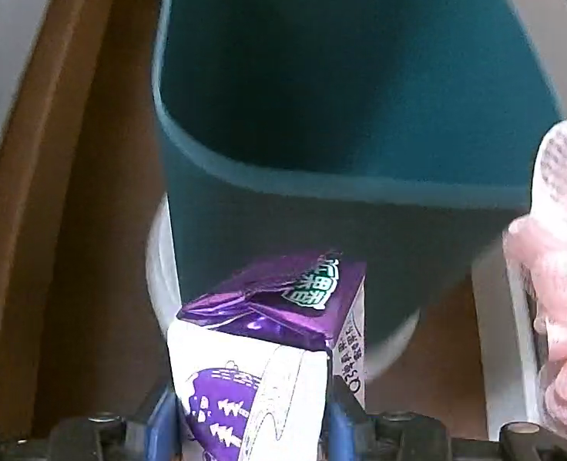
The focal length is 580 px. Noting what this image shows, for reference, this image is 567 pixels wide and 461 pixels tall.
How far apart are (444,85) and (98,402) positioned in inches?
18.18

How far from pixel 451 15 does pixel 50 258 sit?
15.29 inches

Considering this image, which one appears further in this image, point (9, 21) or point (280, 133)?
point (280, 133)

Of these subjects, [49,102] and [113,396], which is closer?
[49,102]

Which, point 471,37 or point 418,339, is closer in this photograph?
point 471,37

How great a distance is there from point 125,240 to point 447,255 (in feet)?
1.489

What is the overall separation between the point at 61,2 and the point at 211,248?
1.210 feet

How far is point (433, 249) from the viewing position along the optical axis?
0.301 metres

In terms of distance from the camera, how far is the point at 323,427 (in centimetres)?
11.6

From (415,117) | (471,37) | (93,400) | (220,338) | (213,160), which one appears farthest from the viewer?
(93,400)

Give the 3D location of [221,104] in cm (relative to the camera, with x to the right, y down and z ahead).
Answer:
(-4.9, -10.2, 45.9)

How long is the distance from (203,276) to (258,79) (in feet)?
0.607

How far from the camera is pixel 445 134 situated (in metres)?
0.429

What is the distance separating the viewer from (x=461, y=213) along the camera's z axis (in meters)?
0.261

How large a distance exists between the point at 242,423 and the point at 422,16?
14.54 inches

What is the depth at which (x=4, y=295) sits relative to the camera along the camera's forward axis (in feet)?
1.249

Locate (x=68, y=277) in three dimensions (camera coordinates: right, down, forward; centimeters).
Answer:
(-24.8, 5.4, 63.6)

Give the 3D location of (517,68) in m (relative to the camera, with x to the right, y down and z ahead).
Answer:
(0.148, -0.102, 0.334)

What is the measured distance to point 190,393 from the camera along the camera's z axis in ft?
0.404

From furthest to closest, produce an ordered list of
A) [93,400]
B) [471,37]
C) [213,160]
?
[93,400] > [471,37] > [213,160]

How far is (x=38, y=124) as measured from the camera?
17.77 inches

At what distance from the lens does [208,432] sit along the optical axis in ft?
0.399

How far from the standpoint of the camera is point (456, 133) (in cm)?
41.0
